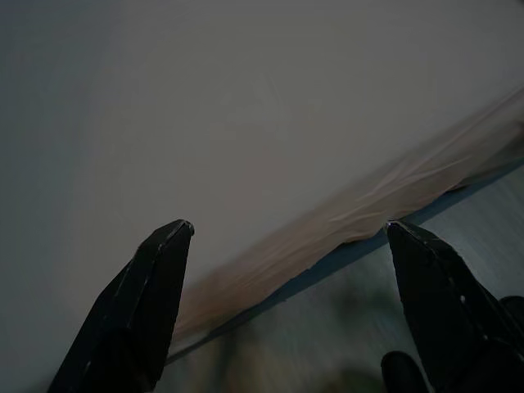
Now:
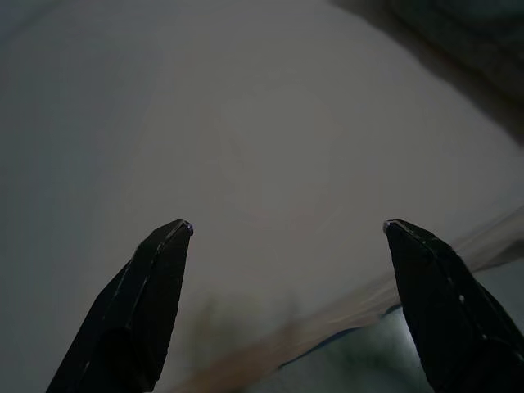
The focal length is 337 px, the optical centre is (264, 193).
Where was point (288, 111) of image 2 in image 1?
[272, 12]
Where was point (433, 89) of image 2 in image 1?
out of view
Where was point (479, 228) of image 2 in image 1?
[479, 110]
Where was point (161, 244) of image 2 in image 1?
on the gripper
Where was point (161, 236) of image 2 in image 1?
on the gripper
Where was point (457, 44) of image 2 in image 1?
out of view
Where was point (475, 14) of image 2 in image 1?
out of view
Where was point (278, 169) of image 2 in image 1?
[264, 72]
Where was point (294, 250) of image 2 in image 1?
[284, 149]
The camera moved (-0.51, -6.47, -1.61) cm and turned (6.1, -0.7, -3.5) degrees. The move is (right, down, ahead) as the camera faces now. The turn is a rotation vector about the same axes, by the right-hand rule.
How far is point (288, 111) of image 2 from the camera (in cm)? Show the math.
In image 1: (272, 12)
Lens distortion: small
With the camera's turn undone = (272, 12) rotated by (-6.1, 0.7, 3.5) degrees = (285, 57)
Disparity in y = 57 − 111 = -54 px
Pixels from centre = 57 − 193 = -136 px
Depth = (focal length × move down − pixels from centre × move ahead) ÷ disparity = (337 × (-6.47) − (-136) × (-1.61)) ÷ (-54) = (-2180.39 − 218.96) ÷ (-54) = -2399.35 ÷ (-54) = 44.4 cm
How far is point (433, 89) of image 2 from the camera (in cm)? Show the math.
In image 1: out of view, so can't triangulate
Estimated depth ≈ 39.1 cm
